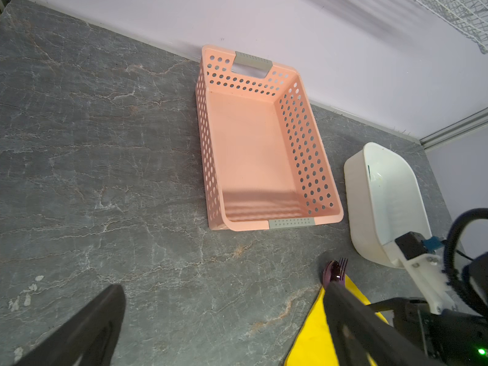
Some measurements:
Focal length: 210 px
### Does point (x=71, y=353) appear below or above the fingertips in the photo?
below

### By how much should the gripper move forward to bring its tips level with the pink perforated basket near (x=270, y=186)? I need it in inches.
11.2

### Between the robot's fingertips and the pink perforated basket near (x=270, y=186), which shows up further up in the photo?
the pink perforated basket near (x=270, y=186)

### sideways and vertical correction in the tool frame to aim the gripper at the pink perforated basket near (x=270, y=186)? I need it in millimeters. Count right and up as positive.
101, -101

